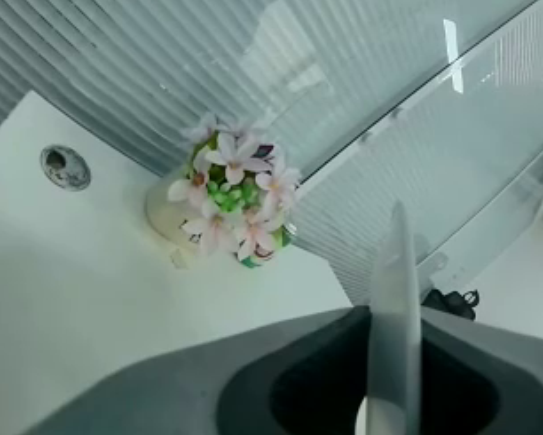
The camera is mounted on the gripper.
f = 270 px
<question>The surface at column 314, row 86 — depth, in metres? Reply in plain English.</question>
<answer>The depth of the surface at column 314, row 86 is 0.474 m.</answer>
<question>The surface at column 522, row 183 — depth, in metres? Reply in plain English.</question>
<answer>The depth of the surface at column 522, row 183 is 1.205 m.</answer>
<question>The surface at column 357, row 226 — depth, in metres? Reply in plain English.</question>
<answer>The depth of the surface at column 357, row 226 is 0.848 m.</answer>
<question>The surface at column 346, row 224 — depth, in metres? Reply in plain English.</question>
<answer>The depth of the surface at column 346, row 224 is 0.819 m.</answer>
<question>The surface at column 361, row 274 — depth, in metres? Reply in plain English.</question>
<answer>The depth of the surface at column 361, row 274 is 1.132 m.</answer>
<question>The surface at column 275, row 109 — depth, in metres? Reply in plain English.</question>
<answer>The depth of the surface at column 275, row 109 is 0.492 m.</answer>
